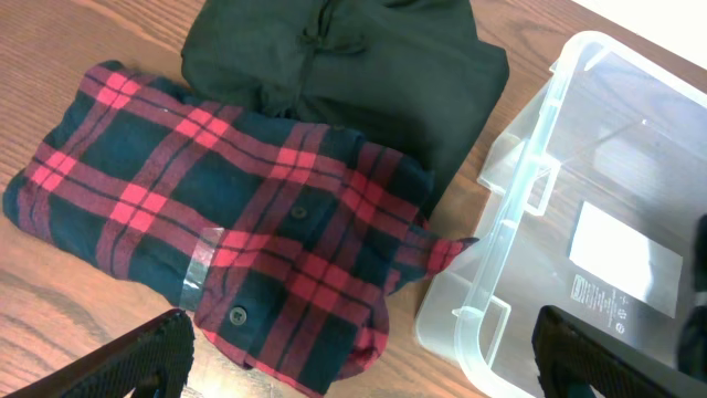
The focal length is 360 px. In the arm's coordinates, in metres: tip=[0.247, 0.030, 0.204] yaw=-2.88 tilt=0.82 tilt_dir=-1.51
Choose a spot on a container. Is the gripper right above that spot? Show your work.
Container: pixel (594, 164)
Going straight down, the gripper lands at: (307, 327)
Offset right in the image ~ 0.289 m
Offset up in the image ~ 0.159 m
Image right, in the arm's axes = (cos(yaw), sin(yaw)) = (cos(-2.88), sin(-2.88)) = (-0.966, -0.259)
Image up, in the arm's axes = (-sin(yaw), cos(yaw)) = (0.259, -0.966)
Move = offset right * image right + offset up * image up = 0.289 * (-0.966, -0.259) + 0.159 * (0.259, -0.966) = (-0.238, -0.228) m
Target = tip + move = (0.247, 0.030) + (-0.238, -0.228) = (0.009, -0.198) m
Distance to move = sqrt((-0.238)**2 + (-0.228)**2) = 0.330 m
Lined up (within 0.02 m)? 0.330 >= 0.02, so no
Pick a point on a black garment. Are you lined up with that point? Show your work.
Black garment: pixel (379, 66)
Going straight down, the gripper lands at: (307, 327)
Offset right in the image ~ 0.055 m
Offset up in the image ~ 0.222 m
Image right, in the arm's axes = (cos(yaw), sin(yaw)) = (cos(-2.88), sin(-2.88)) = (-0.966, -0.259)
Image up, in the arm's axes = (-sin(yaw), cos(yaw)) = (0.259, -0.966)
Move = offset right * image right + offset up * image up = 0.055 * (-0.966, -0.259) + 0.222 * (0.259, -0.966) = (0.004, -0.229) m
Target = tip + move = (0.247, 0.030) + (0.004, -0.229) = (0.251, -0.199) m
Distance to move = sqrt(0.004**2 + (-0.229)**2) = 0.229 m
Lined up (within 0.02 m)? 0.229 >= 0.02, so no
